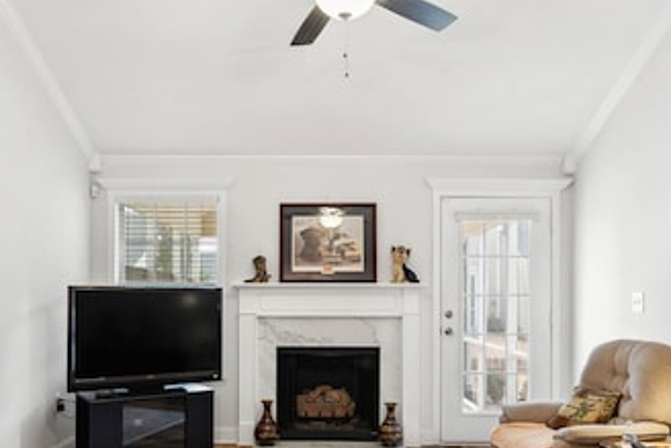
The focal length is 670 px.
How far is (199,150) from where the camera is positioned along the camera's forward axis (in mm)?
5422

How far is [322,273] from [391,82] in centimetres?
162

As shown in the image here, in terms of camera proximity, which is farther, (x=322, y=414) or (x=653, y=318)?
(x=322, y=414)

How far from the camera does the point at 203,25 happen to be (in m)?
4.17

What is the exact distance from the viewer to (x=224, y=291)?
5334mm

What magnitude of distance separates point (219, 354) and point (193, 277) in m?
0.92

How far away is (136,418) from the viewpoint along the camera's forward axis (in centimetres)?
445

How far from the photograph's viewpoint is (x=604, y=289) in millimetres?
4922

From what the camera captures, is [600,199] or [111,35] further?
[600,199]

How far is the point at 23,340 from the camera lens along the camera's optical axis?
4.14 metres

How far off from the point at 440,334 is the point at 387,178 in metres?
1.33

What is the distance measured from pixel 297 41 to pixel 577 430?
238 cm

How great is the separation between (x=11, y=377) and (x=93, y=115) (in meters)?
2.03

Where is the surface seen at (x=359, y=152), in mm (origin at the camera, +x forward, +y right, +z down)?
(5469, 182, -565)

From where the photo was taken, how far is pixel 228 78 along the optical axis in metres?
4.66

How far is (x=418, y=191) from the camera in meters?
5.55

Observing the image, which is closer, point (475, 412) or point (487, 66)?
point (487, 66)

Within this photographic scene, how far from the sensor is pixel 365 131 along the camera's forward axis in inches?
207

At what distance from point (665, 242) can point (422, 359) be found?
2067 mm

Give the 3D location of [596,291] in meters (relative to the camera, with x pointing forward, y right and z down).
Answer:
(5.06, 1.92, 0.51)

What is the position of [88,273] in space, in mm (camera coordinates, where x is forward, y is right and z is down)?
(5420, -2024, 407)
